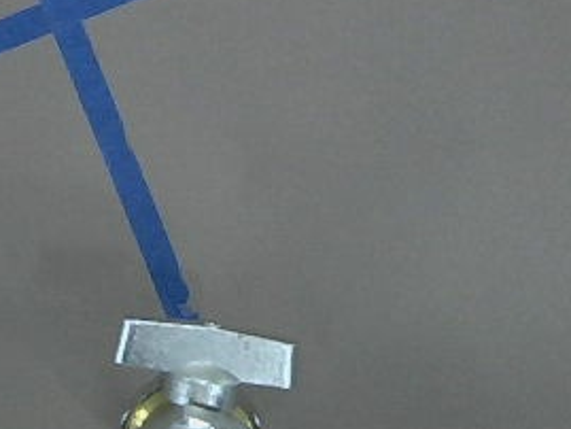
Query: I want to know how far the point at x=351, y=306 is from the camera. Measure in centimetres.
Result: 32.4 cm or so.
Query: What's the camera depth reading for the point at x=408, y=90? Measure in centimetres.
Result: Its depth is about 31.8 cm.
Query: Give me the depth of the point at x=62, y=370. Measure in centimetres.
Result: Close to 31.5 cm.
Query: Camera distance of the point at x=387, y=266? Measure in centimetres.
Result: Roughly 32.4 cm from the viewpoint.
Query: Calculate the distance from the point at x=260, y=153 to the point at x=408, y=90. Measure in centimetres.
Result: Roughly 5.2 cm.
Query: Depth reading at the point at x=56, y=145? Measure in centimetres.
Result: 30.6 cm from the camera.
